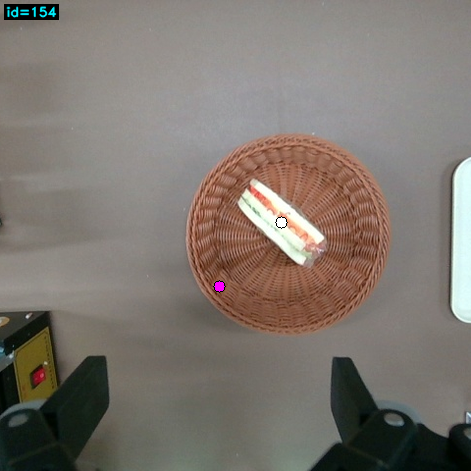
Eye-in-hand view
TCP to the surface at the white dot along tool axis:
35 cm
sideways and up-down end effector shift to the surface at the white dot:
5 cm to the right and 2 cm up
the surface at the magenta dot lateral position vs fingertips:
3 cm to the left
